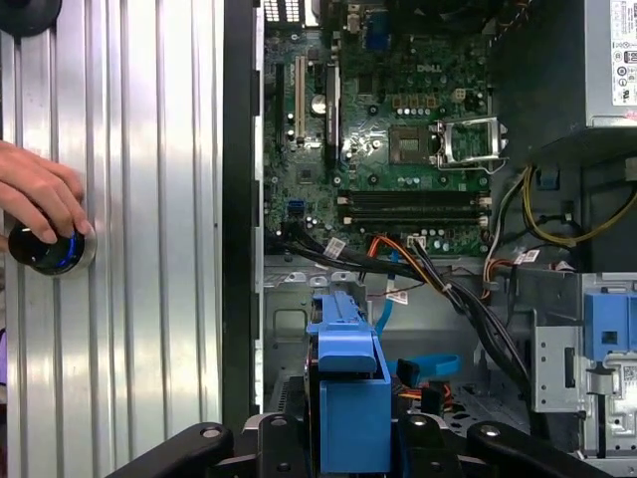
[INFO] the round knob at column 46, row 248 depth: 38.2 centimetres
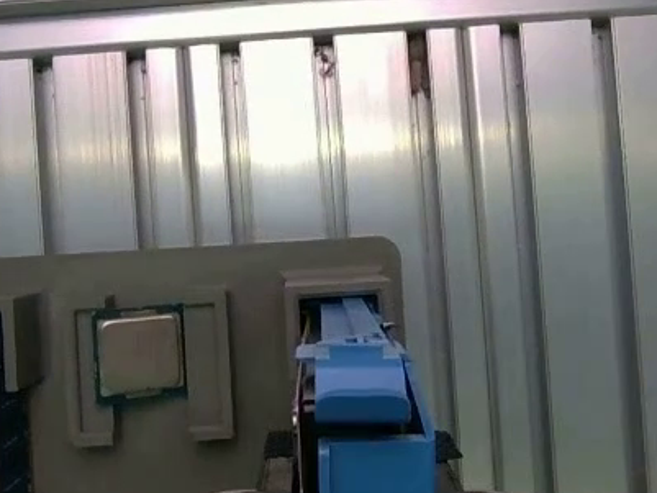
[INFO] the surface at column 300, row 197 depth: 27.6 centimetres
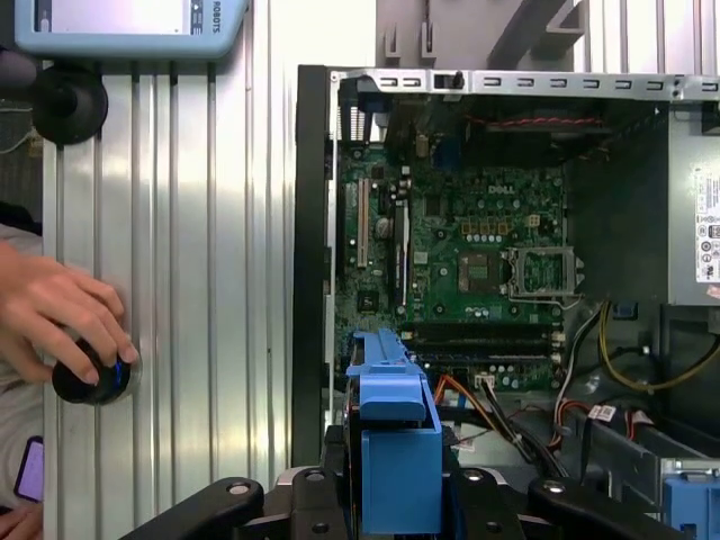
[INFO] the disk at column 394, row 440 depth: 12.1 centimetres
